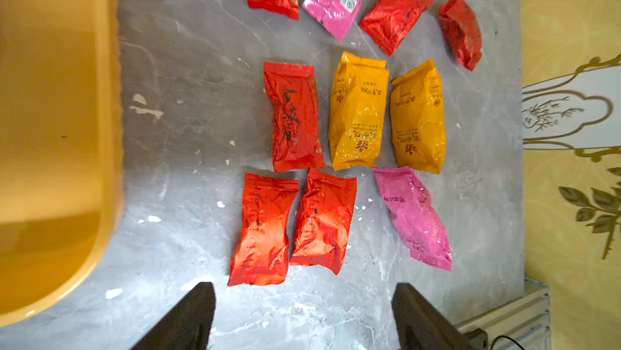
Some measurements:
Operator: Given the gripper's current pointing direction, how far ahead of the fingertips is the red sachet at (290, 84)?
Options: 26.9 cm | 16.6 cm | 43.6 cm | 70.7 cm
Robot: 16.6 cm
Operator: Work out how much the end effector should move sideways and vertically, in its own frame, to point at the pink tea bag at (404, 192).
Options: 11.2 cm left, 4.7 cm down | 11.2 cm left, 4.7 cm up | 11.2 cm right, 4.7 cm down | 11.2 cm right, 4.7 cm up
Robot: 11.2 cm right, 4.7 cm down
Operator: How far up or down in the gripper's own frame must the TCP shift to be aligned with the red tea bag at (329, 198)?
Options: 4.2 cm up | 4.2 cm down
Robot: 4.2 cm down
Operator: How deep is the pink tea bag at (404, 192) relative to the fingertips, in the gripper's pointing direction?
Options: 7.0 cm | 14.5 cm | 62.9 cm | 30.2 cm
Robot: 14.5 cm
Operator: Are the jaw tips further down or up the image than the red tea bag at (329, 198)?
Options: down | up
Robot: down
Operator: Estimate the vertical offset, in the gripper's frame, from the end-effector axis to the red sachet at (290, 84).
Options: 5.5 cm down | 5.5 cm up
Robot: 5.5 cm up
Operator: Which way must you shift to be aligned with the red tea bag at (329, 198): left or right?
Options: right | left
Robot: right
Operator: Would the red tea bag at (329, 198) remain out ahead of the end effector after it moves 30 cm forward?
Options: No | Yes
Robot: No
